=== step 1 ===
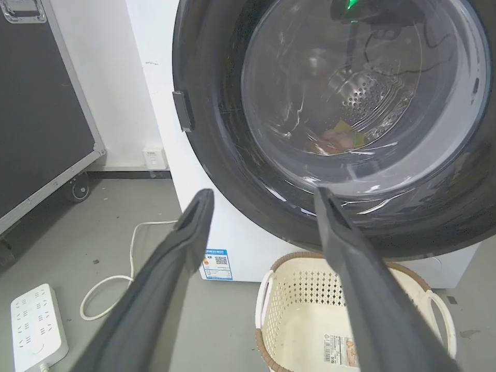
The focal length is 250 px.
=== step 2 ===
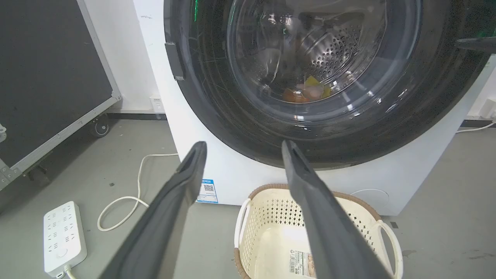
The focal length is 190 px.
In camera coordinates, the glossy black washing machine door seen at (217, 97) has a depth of 36 centimetres.
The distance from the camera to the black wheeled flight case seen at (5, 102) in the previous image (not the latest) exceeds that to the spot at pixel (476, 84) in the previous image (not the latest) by 46 centimetres.
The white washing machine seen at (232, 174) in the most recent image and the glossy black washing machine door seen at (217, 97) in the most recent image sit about 23 centimetres from each other.
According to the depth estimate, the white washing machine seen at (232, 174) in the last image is 51 centimetres from the camera.
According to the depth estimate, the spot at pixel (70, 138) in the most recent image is 103 centimetres from the camera.
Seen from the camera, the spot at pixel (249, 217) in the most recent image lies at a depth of 45 centimetres.
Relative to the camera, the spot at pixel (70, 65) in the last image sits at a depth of 77 centimetres.
